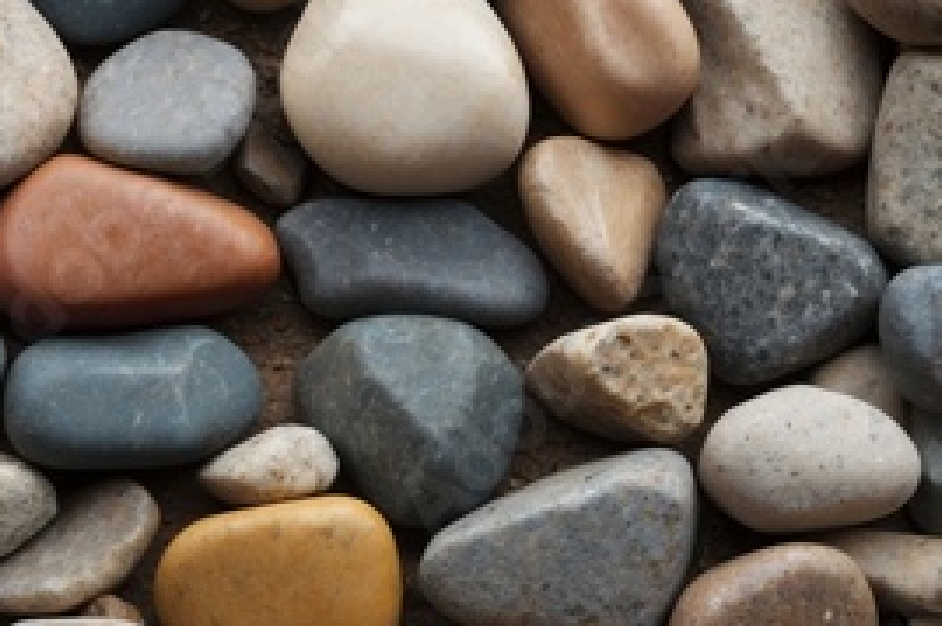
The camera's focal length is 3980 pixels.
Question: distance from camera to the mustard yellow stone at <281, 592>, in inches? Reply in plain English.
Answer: The camera depth at the mustard yellow stone at <281, 592> is 33.4 inches.

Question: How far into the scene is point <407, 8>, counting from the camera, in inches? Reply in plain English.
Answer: The distance between the lens and point <407, 8> is 33.8 inches.

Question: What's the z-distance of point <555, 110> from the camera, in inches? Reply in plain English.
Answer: Point <555, 110> has a depth from the camera of 34.6 inches.

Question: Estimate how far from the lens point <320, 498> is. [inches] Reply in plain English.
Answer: The camera sees point <320, 498> at a depth of 33.5 inches.

